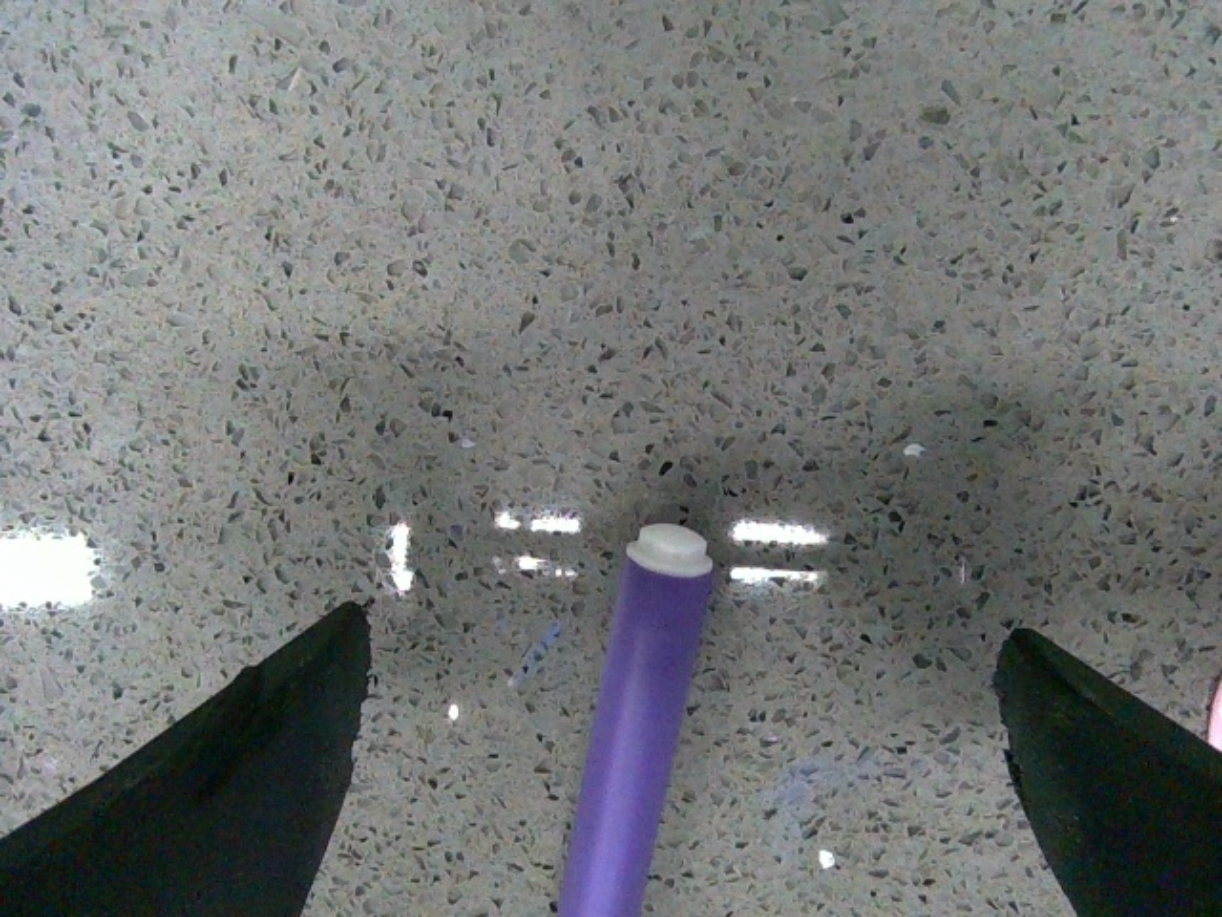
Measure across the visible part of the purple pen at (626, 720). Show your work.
True size ≈ 1.5 cm
Edge pixels: (595, 715), (679, 731)
Apparent size = √((679 - 595)² + (731 - 715)²) = 86 px
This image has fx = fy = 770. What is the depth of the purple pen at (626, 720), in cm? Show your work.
Depth = focal length · true size / apparent size = 770 · 1.5 / 86 = 13.4 cm
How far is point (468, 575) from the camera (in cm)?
13.4
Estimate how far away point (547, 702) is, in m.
0.136
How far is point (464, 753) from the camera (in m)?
0.138
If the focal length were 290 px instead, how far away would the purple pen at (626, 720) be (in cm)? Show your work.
Depth = focal length · true size / apparent size = 290 · 1.5 / 86 = 5.1 cm
